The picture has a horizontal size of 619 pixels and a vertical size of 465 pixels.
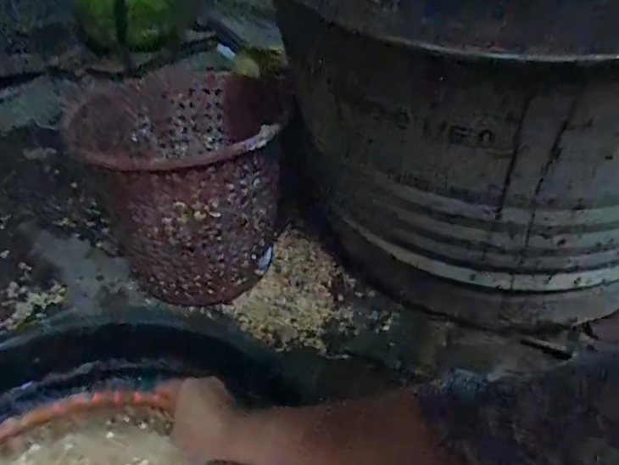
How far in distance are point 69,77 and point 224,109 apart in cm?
68.8

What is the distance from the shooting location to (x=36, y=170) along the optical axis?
1018 millimetres

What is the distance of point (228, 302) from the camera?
733 millimetres

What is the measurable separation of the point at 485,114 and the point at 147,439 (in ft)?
1.49

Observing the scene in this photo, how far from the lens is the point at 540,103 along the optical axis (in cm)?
35.0

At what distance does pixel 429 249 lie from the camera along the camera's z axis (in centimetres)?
56.1

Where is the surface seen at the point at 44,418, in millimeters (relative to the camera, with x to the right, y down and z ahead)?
(-271, 190, 502)

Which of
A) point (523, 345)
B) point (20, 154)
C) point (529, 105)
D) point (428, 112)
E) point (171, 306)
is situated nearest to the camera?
point (529, 105)

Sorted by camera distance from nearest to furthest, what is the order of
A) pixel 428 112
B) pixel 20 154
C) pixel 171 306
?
pixel 428 112 < pixel 171 306 < pixel 20 154

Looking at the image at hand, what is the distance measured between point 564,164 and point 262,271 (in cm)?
46.7

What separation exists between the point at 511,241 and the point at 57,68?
1.19 m

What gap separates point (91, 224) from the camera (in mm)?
884

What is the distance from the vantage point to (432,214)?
0.50m

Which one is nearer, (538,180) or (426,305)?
(538,180)

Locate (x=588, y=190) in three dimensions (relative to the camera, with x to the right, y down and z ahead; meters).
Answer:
(0.237, -0.036, 0.417)

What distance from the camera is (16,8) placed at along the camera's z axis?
1149 millimetres

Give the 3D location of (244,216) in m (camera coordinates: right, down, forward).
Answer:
(-0.086, -0.021, 0.650)

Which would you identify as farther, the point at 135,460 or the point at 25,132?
the point at 25,132

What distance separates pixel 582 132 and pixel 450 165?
0.350 feet

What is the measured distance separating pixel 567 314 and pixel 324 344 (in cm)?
31.3

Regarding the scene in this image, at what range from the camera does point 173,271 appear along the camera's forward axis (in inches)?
26.22

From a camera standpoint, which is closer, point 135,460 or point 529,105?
point 529,105

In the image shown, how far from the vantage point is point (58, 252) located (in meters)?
0.82
